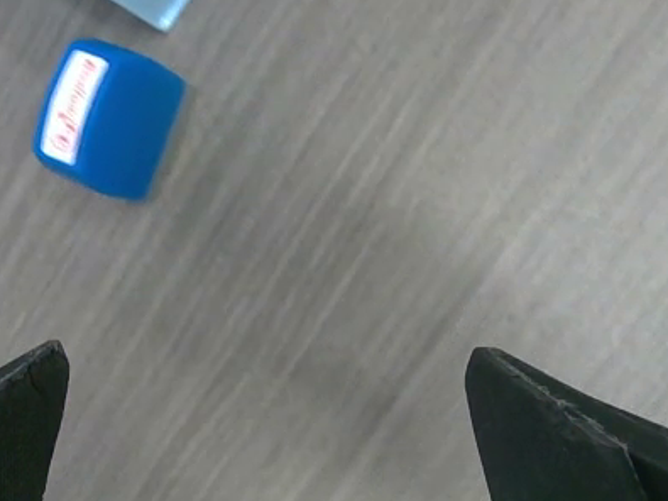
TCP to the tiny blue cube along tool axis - 7.1 cm
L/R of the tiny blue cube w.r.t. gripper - Left
